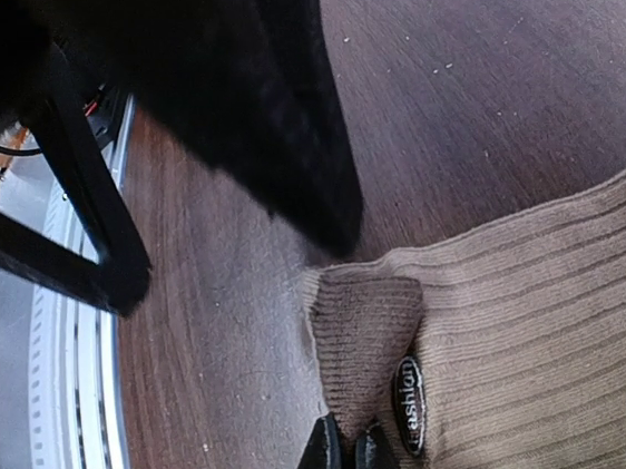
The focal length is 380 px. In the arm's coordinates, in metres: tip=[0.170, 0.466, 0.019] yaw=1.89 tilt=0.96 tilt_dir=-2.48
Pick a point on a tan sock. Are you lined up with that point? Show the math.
Tan sock: pixel (554, 343)
Spot straight below the gripper: (359, 431)
Gap right in the image ≈ 0.056 m
Gap up in the image ≈ 0.018 m
Image right, in the arm's axes = (cos(yaw), sin(yaw)) = (cos(1.89), sin(1.89)) = (-0.314, 0.949)
Image up, in the arm's axes = (-sin(yaw), cos(yaw)) = (-0.949, -0.314)
Move = gap right × image right + gap up × image up = 0.056 × (-0.314, 0.949) + 0.018 × (-0.949, -0.314) = (-0.035, 0.047) m
Goal = tip + move = (0.170, 0.466) + (-0.035, 0.047) = (0.135, 0.513) m
Distance to move = √((-0.035)² + 0.047²) = 0.059 m
Lined up (within 0.02 m)? 0.059 ≥ 0.02, so no
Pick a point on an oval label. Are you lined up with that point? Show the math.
Oval label: pixel (408, 389)
Spot straight below the gripper: (359, 431)
Gap right in the image ≈ 0.016 m
Gap up in the image ≈ 0.011 m
Image right, in the arm's axes = (cos(yaw), sin(yaw)) = (cos(1.89), sin(1.89)) = (-0.314, 0.949)
Image up, in the arm's axes = (-sin(yaw), cos(yaw)) = (-0.949, -0.314)
Move = gap right × image right + gap up × image up = 0.016 × (-0.314, 0.949) + 0.011 × (-0.949, -0.314) = (-0.015, 0.012) m
Goal = tip + move = (0.170, 0.466) + (-0.015, 0.012) = (0.155, 0.478) m
Distance to move = √((-0.015)² + 0.012²) = 0.019 m
Lined up (within 0.02 m)? 0.019 < 0.02, so yes
